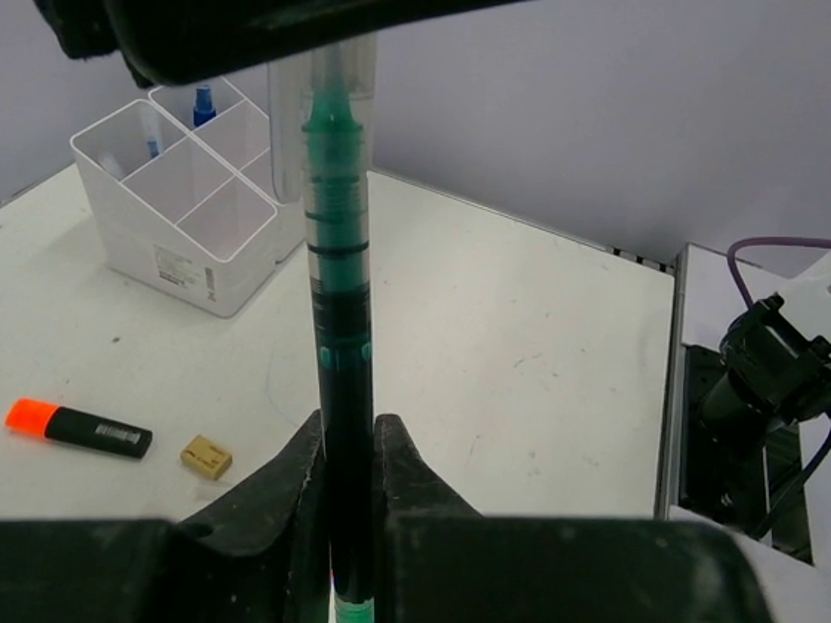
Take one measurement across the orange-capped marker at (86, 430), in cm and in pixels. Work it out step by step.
Physical span ~ 10.8 cm
Endpoints: (9, 413), (149, 445)
Apparent span = sqrt((149 - 9)**2 + (445 - 413)**2) = 144 px
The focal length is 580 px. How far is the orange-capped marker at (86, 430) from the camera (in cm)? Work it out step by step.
Distance = focal length * physical span / apparent span = 580 * 10.8 / 144 = 43.5 cm
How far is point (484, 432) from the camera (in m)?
0.50
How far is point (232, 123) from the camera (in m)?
0.59
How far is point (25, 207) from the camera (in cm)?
61.3
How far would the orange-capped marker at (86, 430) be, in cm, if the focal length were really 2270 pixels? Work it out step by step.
Distance = focal length * physical span / apparent span = 2270 * 10.8 / 144 = 170.2 cm
